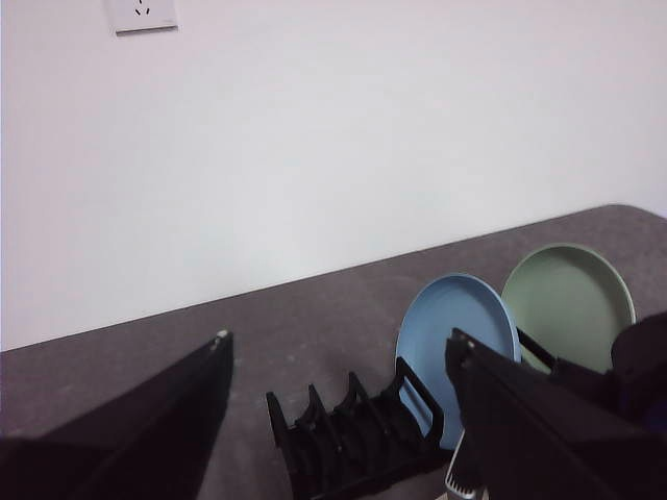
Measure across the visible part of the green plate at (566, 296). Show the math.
Real size ≈ 13.9 cm
Edge pixels: (545, 348), (595, 252)
Size in pixels = sqrt((595 - 545)^2 + (348 - 252)^2) = 108 px
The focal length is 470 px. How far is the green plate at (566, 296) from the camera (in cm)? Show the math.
Distance from the camera = focal length * real size / size in pixels = 470 * 13.9 / 108 = 60.5 cm
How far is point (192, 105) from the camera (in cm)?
76.3
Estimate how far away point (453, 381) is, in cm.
12.9
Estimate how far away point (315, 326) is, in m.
0.803
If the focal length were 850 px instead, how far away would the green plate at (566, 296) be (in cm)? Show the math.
Distance from the camera = focal length * real size / size in pixels = 850 * 13.9 / 108 = 109.4 cm
